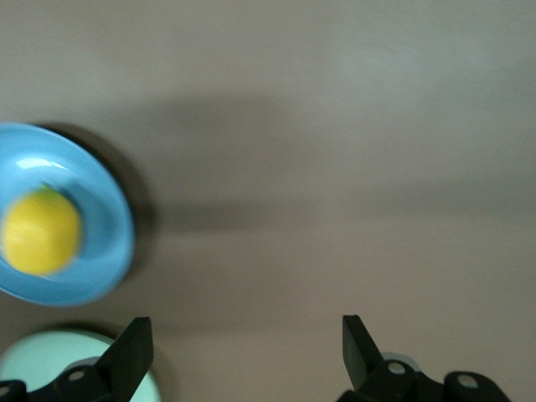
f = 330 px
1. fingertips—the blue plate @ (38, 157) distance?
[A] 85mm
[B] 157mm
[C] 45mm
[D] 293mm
D
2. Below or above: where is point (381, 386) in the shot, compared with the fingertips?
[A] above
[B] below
B
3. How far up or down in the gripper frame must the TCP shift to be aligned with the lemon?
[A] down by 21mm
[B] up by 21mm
B
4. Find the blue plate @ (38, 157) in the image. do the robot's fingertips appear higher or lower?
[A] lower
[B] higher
A
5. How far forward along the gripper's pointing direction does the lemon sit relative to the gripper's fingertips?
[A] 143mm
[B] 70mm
A
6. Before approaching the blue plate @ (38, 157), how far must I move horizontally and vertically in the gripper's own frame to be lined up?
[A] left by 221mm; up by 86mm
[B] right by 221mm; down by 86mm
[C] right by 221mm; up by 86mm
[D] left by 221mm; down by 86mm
A
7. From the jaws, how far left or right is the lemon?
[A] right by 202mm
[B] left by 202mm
B
